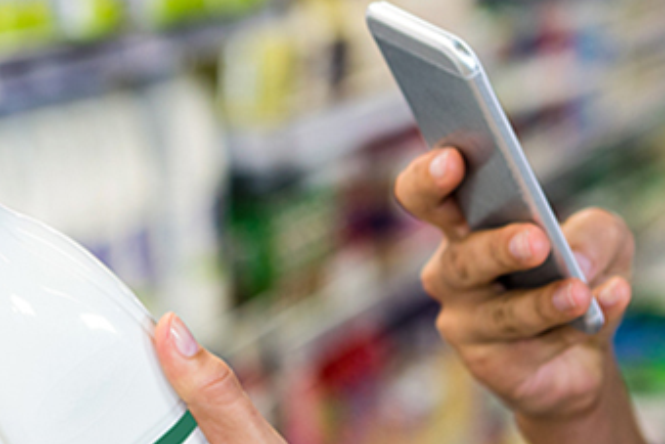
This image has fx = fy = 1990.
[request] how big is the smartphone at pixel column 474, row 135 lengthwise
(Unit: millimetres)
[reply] approx. 158 millimeters
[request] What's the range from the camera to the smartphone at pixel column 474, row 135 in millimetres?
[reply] approx. 810 millimeters
